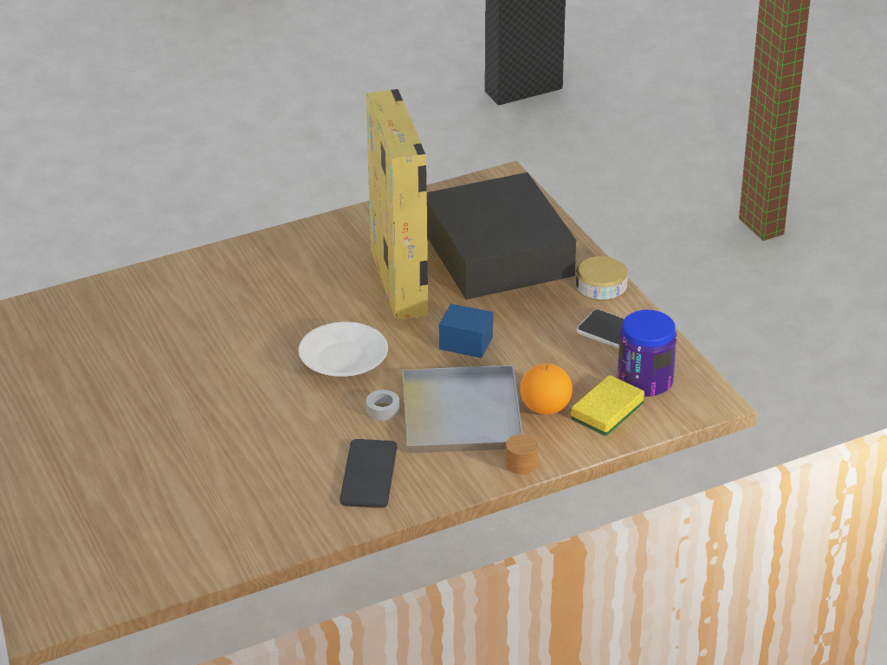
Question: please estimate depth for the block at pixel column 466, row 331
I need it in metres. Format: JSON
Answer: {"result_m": 3.33}

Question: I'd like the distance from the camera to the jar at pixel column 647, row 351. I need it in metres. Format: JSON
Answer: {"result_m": 3.22}

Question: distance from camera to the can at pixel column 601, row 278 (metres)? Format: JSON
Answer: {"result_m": 3.47}

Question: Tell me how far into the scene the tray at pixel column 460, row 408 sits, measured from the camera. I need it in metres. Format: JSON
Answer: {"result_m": 3.25}

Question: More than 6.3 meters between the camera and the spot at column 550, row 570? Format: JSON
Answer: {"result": false}

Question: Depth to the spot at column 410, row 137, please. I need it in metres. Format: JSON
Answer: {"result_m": 3.30}

